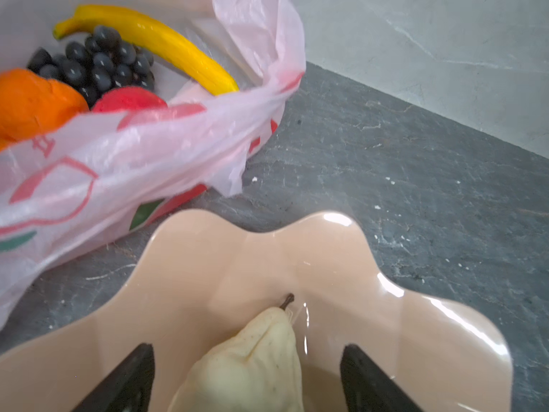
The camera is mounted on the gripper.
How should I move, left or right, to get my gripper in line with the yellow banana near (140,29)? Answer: Left
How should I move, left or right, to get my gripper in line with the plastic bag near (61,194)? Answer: Left
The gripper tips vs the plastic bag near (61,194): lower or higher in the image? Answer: Lower
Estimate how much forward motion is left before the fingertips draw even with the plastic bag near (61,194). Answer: 4.7cm
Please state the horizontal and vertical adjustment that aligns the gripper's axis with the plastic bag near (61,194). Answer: Left by 8.8cm, up by 4.4cm
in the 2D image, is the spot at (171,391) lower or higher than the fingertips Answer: Lower
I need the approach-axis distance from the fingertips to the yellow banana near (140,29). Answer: 22.1cm
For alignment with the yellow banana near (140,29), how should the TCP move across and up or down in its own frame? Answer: Left by 10.0cm, up by 13.3cm
